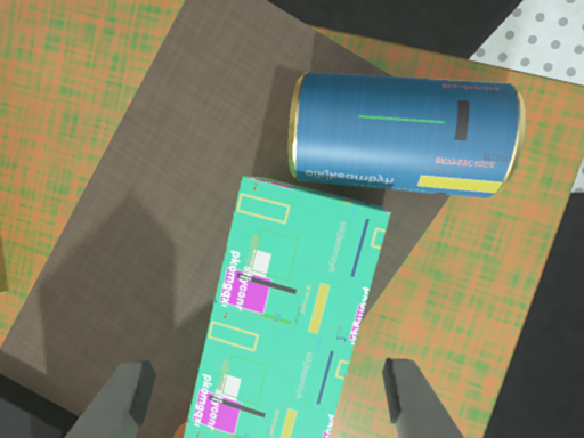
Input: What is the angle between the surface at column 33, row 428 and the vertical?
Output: 90°
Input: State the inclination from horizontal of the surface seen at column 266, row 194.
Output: 0°
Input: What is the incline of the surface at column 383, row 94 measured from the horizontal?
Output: 32°
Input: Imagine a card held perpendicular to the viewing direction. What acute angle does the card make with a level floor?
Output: 10°
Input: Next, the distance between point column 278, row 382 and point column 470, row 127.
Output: 18cm
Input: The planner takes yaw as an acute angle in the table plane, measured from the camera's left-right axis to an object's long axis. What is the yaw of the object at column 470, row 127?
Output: 5°
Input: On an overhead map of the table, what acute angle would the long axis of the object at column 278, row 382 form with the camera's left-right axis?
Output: 76°
